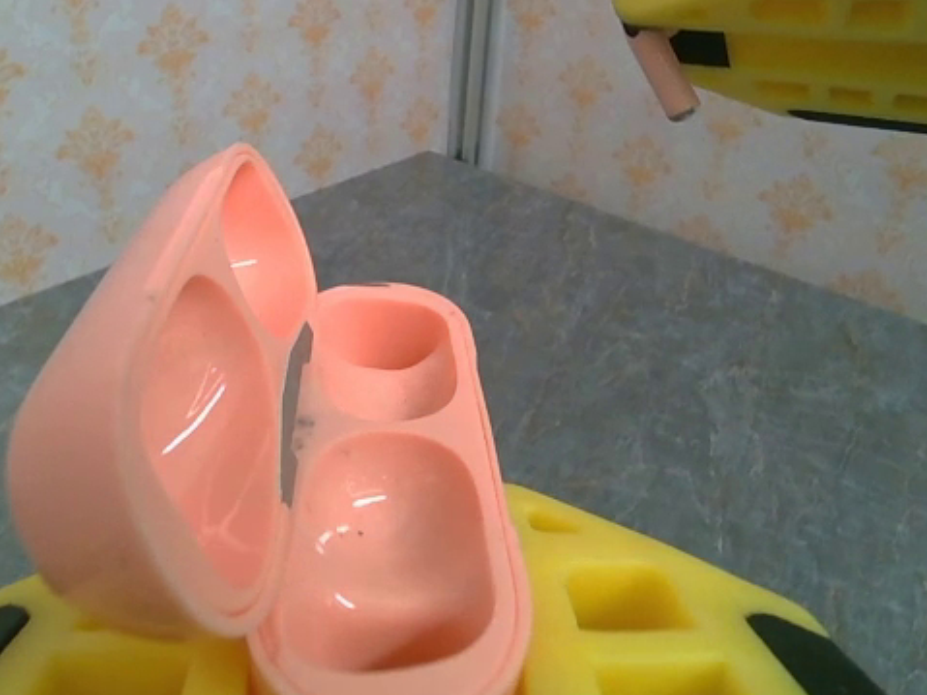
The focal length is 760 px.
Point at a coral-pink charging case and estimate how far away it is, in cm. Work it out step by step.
Position in the image: (376, 591)
Edge pixels: (80, 316), (526, 643)
Apparent size = √((526 - 80)² + (643 - 316)²) = 553 px
True size ≈ 4.1 cm
Depth = focal length · true size / apparent size = 760 · 4.1 / 553 = 5.6 cm
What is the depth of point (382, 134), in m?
0.773
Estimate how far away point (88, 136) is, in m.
0.545
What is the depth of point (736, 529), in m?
0.371
